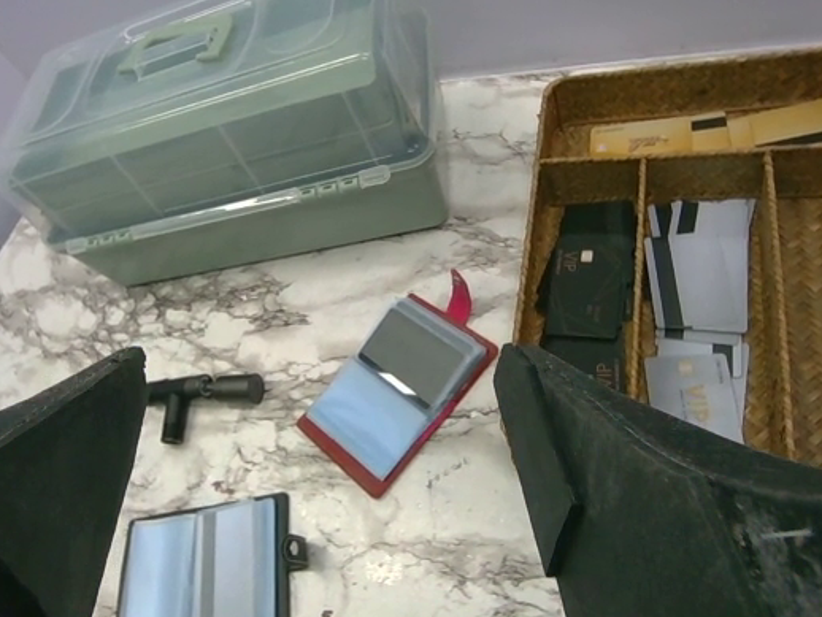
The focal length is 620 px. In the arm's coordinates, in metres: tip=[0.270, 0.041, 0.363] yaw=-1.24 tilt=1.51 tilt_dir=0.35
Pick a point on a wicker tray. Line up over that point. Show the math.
Wicker tray: pixel (816, 335)
Going straight down, the gripper lands at: (535, 598)
Gap right in the image ≈ 0.223 m
Gap up in the image ≈ 0.151 m
Image right, in the arm's axes = (cos(yaw), sin(yaw)) = (cos(-1.24), sin(-1.24)) = (0.325, -0.946)
Image up, in the arm's axes = (-sin(yaw), cos(yaw)) = (0.946, 0.325)
Move = gap right × image right + gap up × image up = 0.223 × (0.325, -0.946) + 0.151 × (0.946, 0.325) = (0.215, -0.162) m
Goal = tip + move = (0.270, 0.041) + (0.215, -0.162) = (0.485, -0.121) m
Distance to move = √(0.215² + (-0.162)²) = 0.269 m
Already lined up (within 0.02 m)? 0.269 ≥ 0.02, so no
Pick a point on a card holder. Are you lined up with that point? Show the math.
Card holder: pixel (207, 570)
Going straight down, the gripper lands at: (535, 598)
Gap right in the image ≈ -0.252 m
Gap up in the image ≈ 0.036 m
Image right, in the arm's axes = (cos(yaw), sin(yaw)) = (cos(-1.24), sin(-1.24)) = (0.325, -0.946)
Image up, in the arm's axes = (-sin(yaw), cos(yaw)) = (0.946, 0.325)
Move = gap right × image right + gap up × image up = -0.252 × (0.325, -0.946) + 0.036 × (0.946, 0.325) = (-0.048, 0.250) m
Goal = tip + move = (0.270, 0.041) + (-0.048, 0.250) = (0.222, 0.291) m
Distance to move = √((-0.048)² + 0.250²) = 0.255 m
Lined up (within 0.02 m)? 0.255 ≥ 0.02, so no
